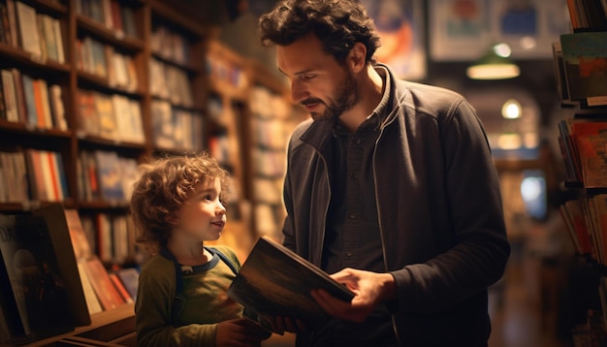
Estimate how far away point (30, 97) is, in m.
4.066
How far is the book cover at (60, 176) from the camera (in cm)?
441.4
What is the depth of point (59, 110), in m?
4.359
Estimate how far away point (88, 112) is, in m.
4.746
